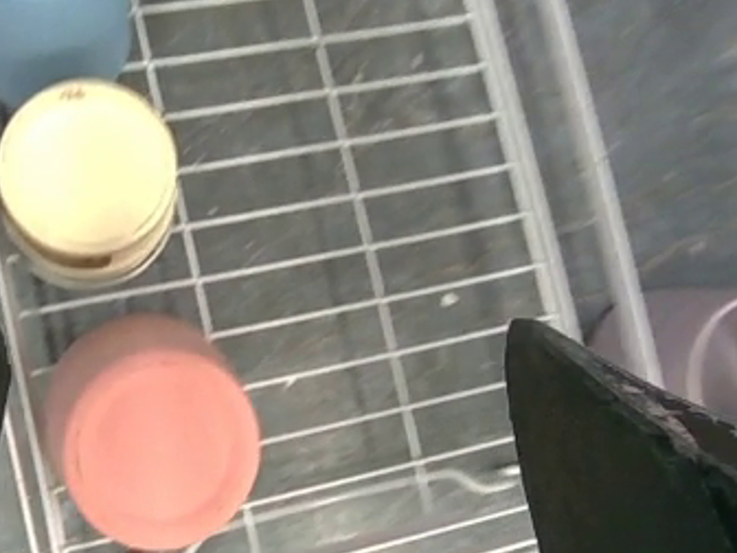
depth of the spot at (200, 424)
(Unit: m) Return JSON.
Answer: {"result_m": 0.258}
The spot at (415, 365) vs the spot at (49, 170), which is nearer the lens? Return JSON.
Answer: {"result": "spot at (49, 170)"}
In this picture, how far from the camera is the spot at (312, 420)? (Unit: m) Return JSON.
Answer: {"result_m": 0.445}
